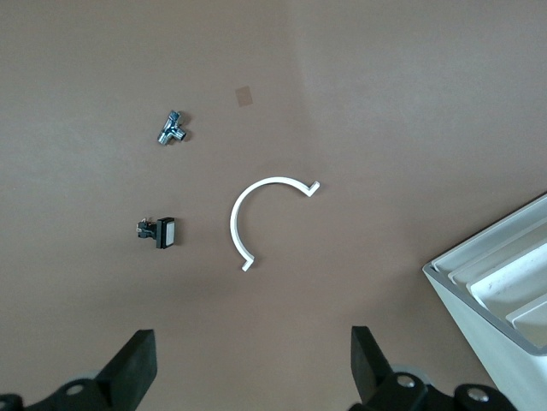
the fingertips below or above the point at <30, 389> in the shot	Above.
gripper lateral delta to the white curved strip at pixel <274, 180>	0.7 centimetres right.
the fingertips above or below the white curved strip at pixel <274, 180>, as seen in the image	Below.
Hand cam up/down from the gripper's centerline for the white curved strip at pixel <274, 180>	Up.
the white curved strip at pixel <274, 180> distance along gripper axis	40.7 centimetres.
